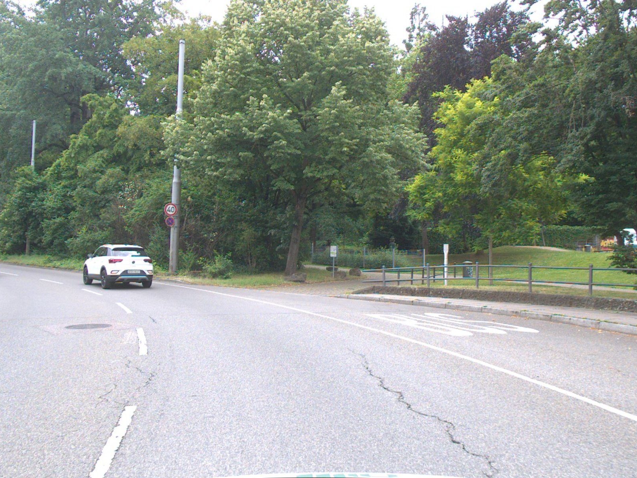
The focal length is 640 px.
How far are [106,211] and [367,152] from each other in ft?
59.0

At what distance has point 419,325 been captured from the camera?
12.6 metres

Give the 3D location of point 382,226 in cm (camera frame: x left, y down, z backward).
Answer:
(-616, -111, -6186)

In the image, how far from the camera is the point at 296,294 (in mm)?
21402

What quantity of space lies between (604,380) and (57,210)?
38.6 metres

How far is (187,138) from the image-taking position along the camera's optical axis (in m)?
28.3

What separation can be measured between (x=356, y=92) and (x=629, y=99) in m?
12.7

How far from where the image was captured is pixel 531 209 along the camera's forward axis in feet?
88.2

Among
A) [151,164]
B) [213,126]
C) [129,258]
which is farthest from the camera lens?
[151,164]

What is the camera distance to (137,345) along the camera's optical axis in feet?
32.3

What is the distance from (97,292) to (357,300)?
29.4 ft

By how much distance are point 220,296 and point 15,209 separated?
99.4 feet

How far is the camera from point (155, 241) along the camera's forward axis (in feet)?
106

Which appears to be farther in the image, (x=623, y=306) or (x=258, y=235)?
(x=258, y=235)

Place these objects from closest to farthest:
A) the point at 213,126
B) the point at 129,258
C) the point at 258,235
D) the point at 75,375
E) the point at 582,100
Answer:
1. the point at 75,375
2. the point at 582,100
3. the point at 129,258
4. the point at 213,126
5. the point at 258,235

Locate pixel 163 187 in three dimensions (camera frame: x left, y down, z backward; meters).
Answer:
(8.08, -2.54, -33.53)

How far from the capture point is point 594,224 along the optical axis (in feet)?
55.9

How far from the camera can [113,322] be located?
42.9 feet

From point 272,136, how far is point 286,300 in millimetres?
10787

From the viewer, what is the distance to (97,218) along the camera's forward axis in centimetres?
3916

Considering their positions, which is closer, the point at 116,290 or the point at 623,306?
the point at 623,306

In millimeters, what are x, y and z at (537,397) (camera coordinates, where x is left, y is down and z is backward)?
(-2189, 1510, -6464)

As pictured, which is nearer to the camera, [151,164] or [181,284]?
[181,284]
